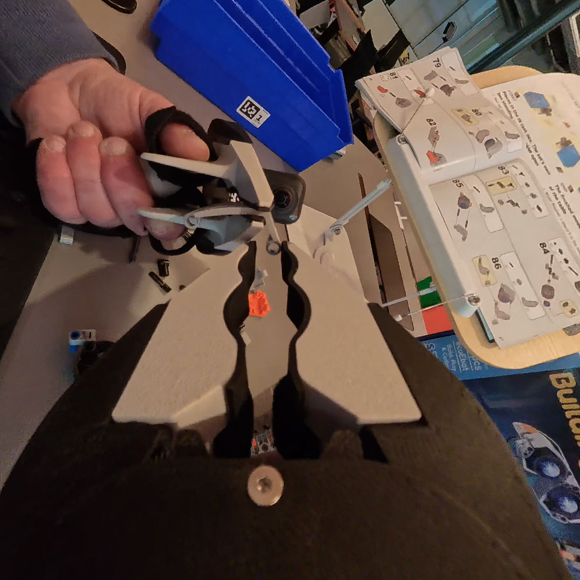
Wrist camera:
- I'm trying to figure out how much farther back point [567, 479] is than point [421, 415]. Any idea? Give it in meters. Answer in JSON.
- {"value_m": 0.241}
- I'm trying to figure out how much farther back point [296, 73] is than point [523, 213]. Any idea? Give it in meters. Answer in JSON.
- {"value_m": 0.199}
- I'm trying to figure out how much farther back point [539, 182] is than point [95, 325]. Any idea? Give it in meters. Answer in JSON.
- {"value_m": 0.142}
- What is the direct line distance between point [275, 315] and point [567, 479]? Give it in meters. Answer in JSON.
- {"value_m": 0.309}
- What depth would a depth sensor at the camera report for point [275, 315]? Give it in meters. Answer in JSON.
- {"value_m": 0.364}
